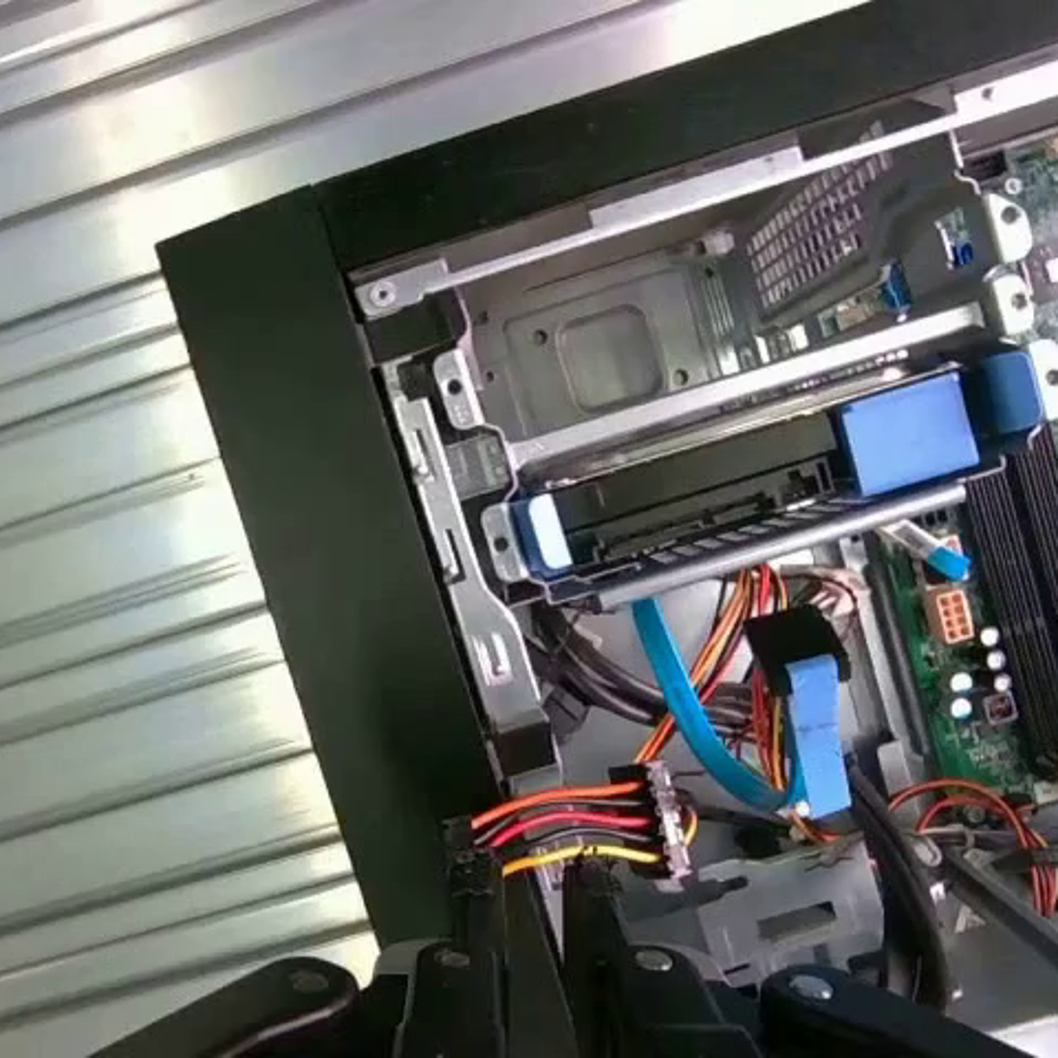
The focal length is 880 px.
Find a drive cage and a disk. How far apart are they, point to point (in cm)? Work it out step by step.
Drive cage: pixel (629, 351), depth ≈ 34.3 cm
Disk: pixel (704, 510), depth ≈ 19.7 cm
Gap in the image plane ≈ 6.8 cm
Depth gap = 34.3 − 19.7 = 14.6 cm
Distance = √(gap in the image plane² + depth gap²) = √(6.8² + 14.6²) = 16.1 cm
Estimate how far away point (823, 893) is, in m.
0.296
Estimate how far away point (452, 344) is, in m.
0.187
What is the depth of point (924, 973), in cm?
24.3
